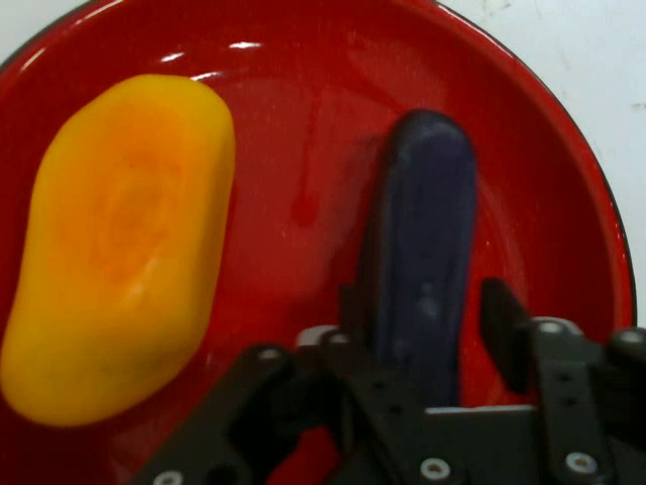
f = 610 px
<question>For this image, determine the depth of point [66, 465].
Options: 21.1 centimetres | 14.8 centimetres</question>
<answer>21.1 centimetres</answer>
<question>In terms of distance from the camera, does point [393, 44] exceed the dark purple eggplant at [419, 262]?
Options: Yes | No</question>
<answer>Yes</answer>
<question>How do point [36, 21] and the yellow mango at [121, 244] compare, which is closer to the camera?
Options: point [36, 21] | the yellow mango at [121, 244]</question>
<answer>the yellow mango at [121, 244]</answer>
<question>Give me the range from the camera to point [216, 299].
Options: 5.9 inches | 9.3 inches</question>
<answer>9.3 inches</answer>
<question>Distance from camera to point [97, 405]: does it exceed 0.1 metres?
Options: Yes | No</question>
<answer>Yes</answer>
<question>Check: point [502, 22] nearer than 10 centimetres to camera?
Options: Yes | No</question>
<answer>No</answer>
